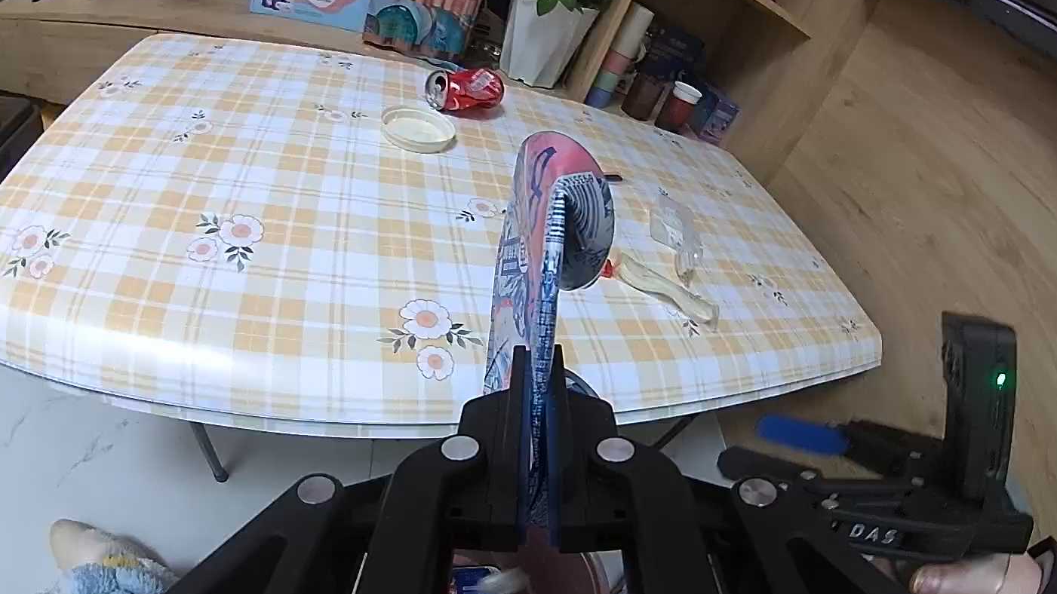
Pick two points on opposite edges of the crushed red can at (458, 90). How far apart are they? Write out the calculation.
Physical size ≈ 10.9 cm
Edges: (425, 92), (503, 88)
Size in pixels = sqrt((503 - 425)^2 + (92 - 88)^2) = 78 px
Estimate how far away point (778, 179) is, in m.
1.018
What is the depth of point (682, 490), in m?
0.065
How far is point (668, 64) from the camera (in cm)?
112.1
